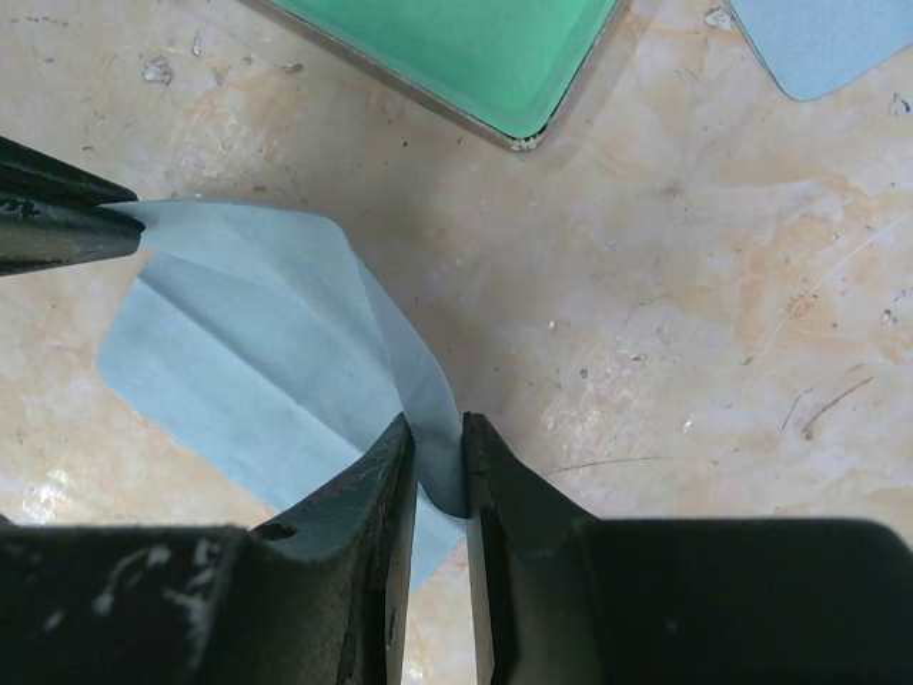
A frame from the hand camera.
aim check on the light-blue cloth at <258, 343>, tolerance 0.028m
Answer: no
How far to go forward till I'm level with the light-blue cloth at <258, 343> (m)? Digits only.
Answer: 0.039
